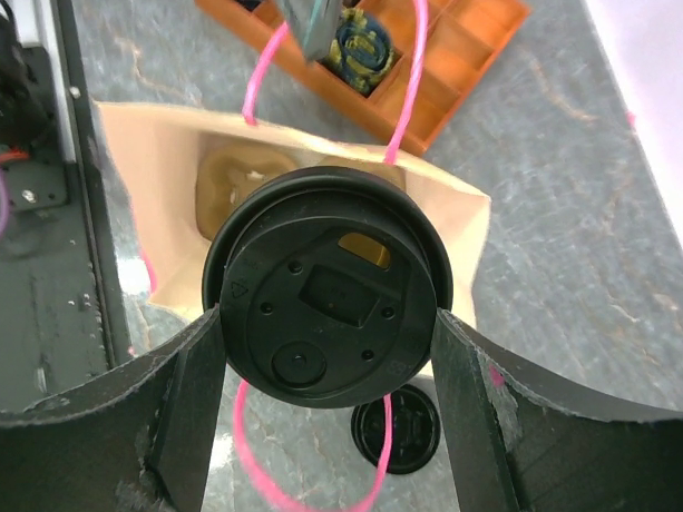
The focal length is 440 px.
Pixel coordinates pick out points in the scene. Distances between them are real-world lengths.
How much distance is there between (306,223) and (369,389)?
0.06m

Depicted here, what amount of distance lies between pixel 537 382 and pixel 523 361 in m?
0.01

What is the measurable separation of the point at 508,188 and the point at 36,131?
0.55 meters

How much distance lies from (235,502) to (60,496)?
0.44 metres

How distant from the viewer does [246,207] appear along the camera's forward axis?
14.3 centimetres

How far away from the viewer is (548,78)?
0.61 metres

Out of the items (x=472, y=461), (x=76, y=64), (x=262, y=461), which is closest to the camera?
(x=472, y=461)

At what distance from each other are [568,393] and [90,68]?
1.981 feet

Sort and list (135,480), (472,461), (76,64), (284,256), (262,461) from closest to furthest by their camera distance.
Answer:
1. (135,480)
2. (472,461)
3. (284,256)
4. (262,461)
5. (76,64)

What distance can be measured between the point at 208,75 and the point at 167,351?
0.51 meters

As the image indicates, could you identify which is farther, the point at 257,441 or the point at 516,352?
the point at 516,352

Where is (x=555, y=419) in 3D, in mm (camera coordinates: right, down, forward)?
(33, 25, 66)

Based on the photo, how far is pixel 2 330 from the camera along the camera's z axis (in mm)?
436

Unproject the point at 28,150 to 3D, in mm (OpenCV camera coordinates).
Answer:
(-339, -114, 463)

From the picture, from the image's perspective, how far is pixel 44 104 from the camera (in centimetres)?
48.2

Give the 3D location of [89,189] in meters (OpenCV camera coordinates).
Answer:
(-0.283, -0.074, 0.483)

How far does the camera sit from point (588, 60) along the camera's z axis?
63.2cm

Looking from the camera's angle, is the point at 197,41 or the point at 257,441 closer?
the point at 257,441

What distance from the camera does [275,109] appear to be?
0.54 metres

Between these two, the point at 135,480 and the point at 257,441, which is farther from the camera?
the point at 257,441

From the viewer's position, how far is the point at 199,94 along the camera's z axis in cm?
52.7

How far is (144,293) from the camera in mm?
468

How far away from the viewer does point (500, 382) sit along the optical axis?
87mm
